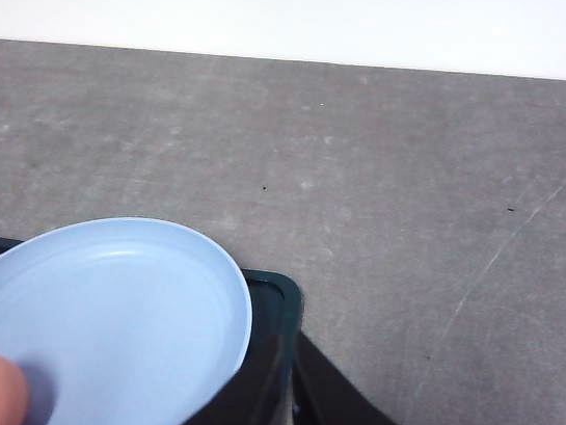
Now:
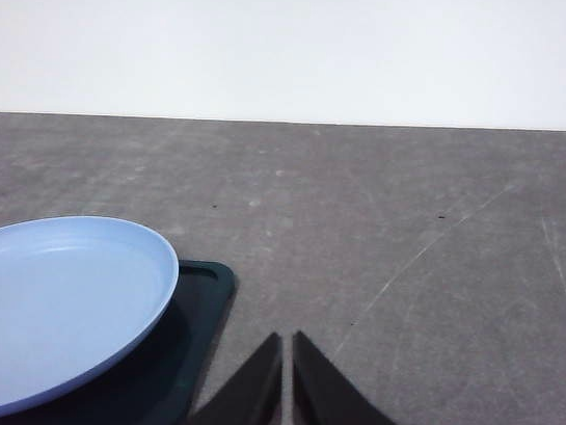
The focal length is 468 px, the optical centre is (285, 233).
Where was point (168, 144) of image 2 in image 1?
[202, 94]
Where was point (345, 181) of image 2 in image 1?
[401, 154]
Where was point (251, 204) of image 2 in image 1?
[304, 185]
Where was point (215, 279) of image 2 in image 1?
[281, 296]
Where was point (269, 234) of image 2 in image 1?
[328, 230]
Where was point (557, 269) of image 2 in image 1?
out of view
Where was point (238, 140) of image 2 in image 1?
[277, 90]
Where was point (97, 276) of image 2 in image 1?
[158, 292]
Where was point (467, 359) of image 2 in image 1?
[550, 405]
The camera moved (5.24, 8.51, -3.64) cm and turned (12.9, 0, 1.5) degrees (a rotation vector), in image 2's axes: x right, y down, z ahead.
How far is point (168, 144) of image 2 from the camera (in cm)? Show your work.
Same point in image 1: (202, 94)
Lens distortion: small
Without the rotation = (202, 94) rotated by (-12.9, 0, -1.5) degrees = (203, 205)
Disparity in y = 205 - 144 = 61 px
Pixels from centre = 205 - 233 = -28 px
Depth = (focal length * move down - pixels from centre * move ahead) / disparity = (468 * 8.51 - (-28) * (-3.64)) / 61 = (3982.68 - 101.92) / 61 = 3880.76 / 61 = 63.6 cm
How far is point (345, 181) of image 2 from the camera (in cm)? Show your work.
Same point in image 1: (401, 154)
Lens distortion: small
Without the rotation = (401, 154) rotated by (-12.9, 0, -1.5) degrees = (399, 257)
Disparity in y = 257 - 181 = 76 px
Pixels from centre = 257 - 233 = 24 px
Depth = (focal length * move down - pixels from centre * move ahead) / disparity = (468 * 8.51 - 24 * (-3.64)) / 76 = (3982.68 - (-87.36)) / 76 = 4070.04 / 76 = 53.6 cm
